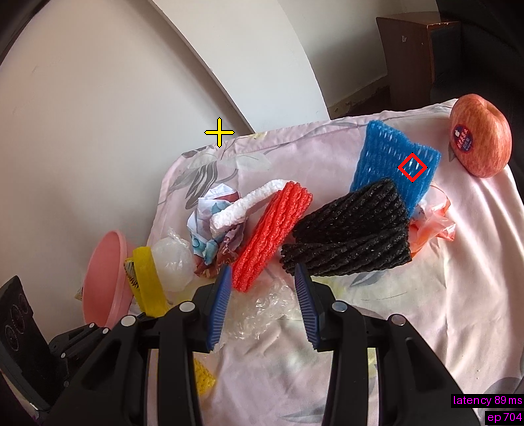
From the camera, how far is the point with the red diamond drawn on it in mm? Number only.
99
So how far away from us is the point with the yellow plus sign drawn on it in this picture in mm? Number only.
663
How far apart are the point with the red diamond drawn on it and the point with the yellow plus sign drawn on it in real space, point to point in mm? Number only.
664
